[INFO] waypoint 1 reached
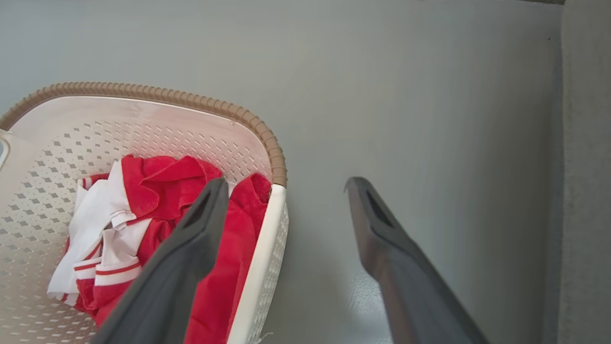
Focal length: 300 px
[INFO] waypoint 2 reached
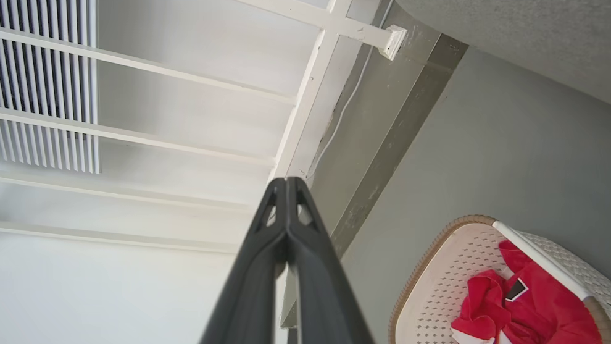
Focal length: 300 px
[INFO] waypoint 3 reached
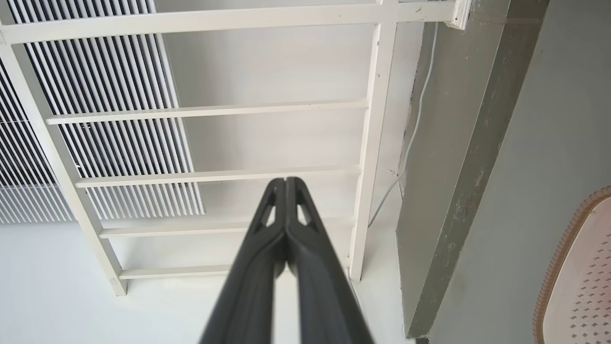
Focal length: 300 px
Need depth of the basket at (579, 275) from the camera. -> about 40.2 centimetres
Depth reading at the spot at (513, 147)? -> about 66.1 centimetres
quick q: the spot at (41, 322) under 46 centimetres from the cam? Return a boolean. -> false
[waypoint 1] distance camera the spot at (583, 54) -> about 21.7 centimetres
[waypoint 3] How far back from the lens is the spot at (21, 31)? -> about 57.6 centimetres
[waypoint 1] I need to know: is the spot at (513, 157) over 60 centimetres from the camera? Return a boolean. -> false
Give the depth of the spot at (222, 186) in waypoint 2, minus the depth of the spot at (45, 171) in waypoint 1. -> 84.9 centimetres
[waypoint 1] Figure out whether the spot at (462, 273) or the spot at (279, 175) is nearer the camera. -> the spot at (279, 175)
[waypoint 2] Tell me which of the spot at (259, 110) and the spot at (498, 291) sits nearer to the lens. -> the spot at (498, 291)
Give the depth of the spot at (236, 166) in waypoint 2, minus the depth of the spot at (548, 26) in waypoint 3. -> 56.5 centimetres
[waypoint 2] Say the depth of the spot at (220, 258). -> about 107.5 centimetres
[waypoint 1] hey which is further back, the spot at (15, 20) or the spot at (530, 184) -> the spot at (15, 20)
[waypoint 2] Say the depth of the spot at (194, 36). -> about 84.9 centimetres
